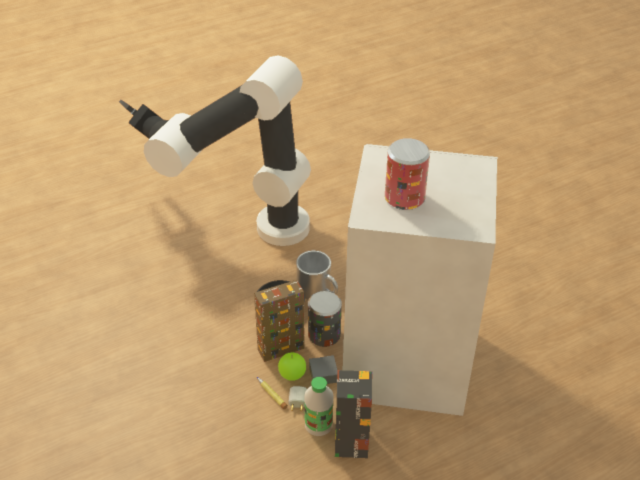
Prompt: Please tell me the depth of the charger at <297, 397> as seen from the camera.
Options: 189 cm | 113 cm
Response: 189 cm

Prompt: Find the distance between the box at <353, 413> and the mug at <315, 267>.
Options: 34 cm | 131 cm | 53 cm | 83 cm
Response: 53 cm

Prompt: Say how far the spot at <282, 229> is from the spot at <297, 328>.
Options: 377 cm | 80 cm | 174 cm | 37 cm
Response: 37 cm

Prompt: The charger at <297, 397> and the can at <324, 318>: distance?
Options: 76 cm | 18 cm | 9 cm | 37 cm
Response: 18 cm

